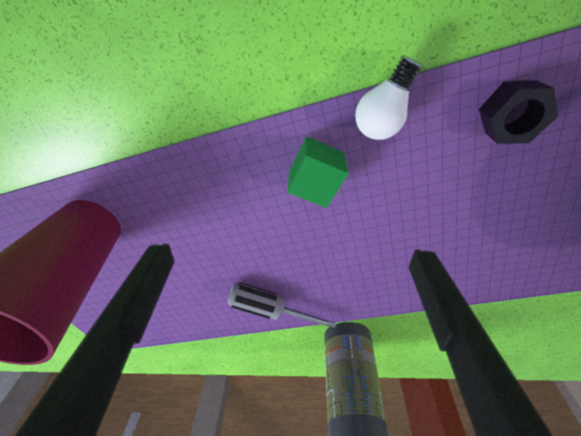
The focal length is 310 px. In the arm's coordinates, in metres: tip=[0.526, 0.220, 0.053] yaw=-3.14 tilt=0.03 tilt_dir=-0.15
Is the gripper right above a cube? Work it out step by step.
Cube: at (317, 173)
Spot straight below the gripper: (299, 135)
Offset right in the image ≈ 0.013 m
Offset up in the image ≈ -0.011 m
Image right, in the arm's axes = (cos(yaw), sin(yaw)) = (cos(-3.14), sin(-3.14)) = (-1.000, -0.002)
Image up, in the arm's axes = (-sin(yaw), cos(yaw)) = (0.002, -1.000)
Move = offset right × image right + offset up × image up = 0.013 × (-1.000, -0.002) + (-0.011) × (0.002, -1.000) = (-0.013, 0.011) m
Goal = tip + move = (0.526, 0.220) + (-0.013, 0.011) = (0.513, 0.231) m
Length of the move = √((-0.013)² + 0.011²) = 0.017 m
Lined up (within 0.02 m)? 0.017 < 0.02, so yes
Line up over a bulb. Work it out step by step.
Bulb: at (388, 102)
Spot straight below the gripper: (299, 135)
Offset right in the image ≈ 0.049 m
Offset up in the image ≈ 0.032 m
Image right, in the arm's axes = (cos(yaw), sin(yaw)) = (cos(-3.14), sin(-3.14)) = (-1.000, -0.002)
Image up, in the arm's axes = (-sin(yaw), cos(yaw)) = (0.002, -1.000)
Move = offset right × image right + offset up × image up = 0.049 × (-1.000, -0.002) + 0.032 × (0.002, -1.000) = (-0.049, -0.032) m
Goal = tip + move = (0.526, 0.220) + (-0.049, -0.032) = (0.477, 0.188) m
Length of the move = √((-0.049)² + (-0.032)²) = 0.059 m
Lined up already (within 0.02 m)? 0.059 ≥ 0.02, so no
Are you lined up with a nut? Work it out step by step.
Nut: at (527, 120)
Spot straight below the gripper: (299, 135)
Offset right in the image ≈ 0.140 m
Offset up in the image ≈ 0.018 m
Image right, in the arm's axes = (cos(yaw), sin(yaw)) = (cos(-3.14), sin(-3.14)) = (-1.000, -0.002)
Image up, in the arm's axes = (-sin(yaw), cos(yaw)) = (0.002, -1.000)
Move = offset right × image right + offset up × image up = 0.140 × (-1.000, -0.002) + 0.018 × (0.002, -1.000) = (-0.140, -0.018) m
Goal = tip + move = (0.526, 0.220) + (-0.140, -0.018) = (0.386, 0.202) m
Length of the move = √((-0.140)² + (-0.018)²) = 0.141 m
Lined up (within 0.02 m)? 0.141 ≥ 0.02, so no
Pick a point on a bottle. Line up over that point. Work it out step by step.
Bottle: at (352, 382)
Spot straight below the gripper: (299, 135)
Offset right in the image ≈ 0.060 m
Offset up in the image ≈ -0.218 m
Image right, in the arm's axes = (cos(yaw), sin(yaw)) = (cos(-3.14), sin(-3.14)) = (-1.000, -0.002)
Image up, in the arm's axes = (-sin(yaw), cos(yaw)) = (0.002, -1.000)
Move = offset right × image right + offset up × image up = 0.060 × (-1.000, -0.002) + (-0.218) × (0.002, -1.000) = (-0.060, 0.218) m
Goal = tip + move = (0.526, 0.220) + (-0.060, 0.218) = (0.466, 0.438) m
Length of the move = √((-0.060)² + 0.218²) = 0.226 m
Lined up already (within 0.02 m)? 0.226 ≥ 0.02, so no
